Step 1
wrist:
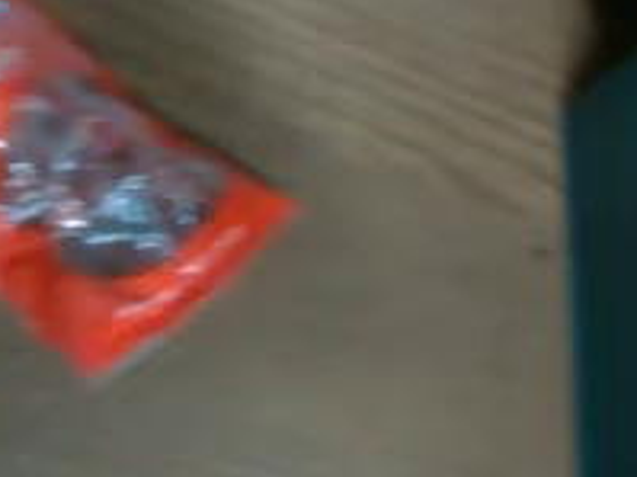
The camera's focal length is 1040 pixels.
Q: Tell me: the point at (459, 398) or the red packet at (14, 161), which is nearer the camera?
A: The red packet at (14, 161).
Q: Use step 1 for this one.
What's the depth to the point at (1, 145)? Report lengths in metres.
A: 0.325 m.
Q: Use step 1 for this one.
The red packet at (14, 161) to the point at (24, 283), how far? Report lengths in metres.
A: 0.039 m.
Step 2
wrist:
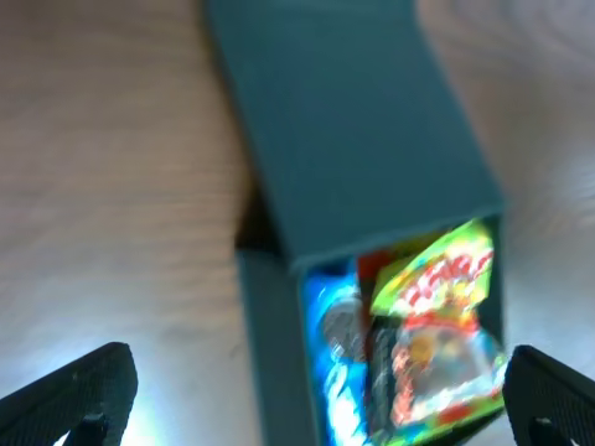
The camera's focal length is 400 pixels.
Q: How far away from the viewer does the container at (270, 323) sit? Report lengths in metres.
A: 0.262 m.
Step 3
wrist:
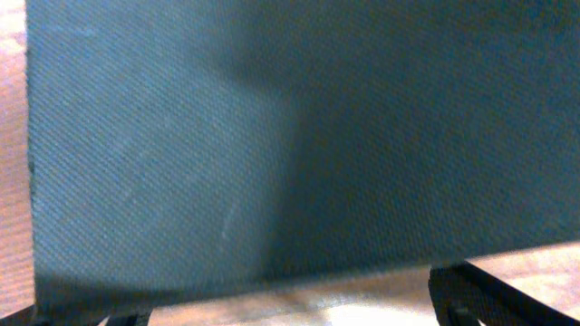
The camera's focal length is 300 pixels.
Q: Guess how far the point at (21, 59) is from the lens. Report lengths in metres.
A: 0.157 m.
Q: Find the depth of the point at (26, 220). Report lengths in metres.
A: 0.144 m.
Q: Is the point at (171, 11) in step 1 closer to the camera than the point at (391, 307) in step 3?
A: No.
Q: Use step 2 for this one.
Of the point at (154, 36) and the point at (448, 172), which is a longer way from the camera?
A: The point at (448, 172).
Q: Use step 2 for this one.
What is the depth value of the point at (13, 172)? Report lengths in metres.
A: 0.211 m.
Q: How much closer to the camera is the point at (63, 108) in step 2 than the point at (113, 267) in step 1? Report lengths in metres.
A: 0.111 m.
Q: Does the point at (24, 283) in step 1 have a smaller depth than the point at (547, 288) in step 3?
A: No.
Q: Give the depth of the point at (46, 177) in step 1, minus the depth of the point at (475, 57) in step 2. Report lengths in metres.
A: -0.072 m.
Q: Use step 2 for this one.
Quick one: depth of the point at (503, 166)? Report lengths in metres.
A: 0.444 m.
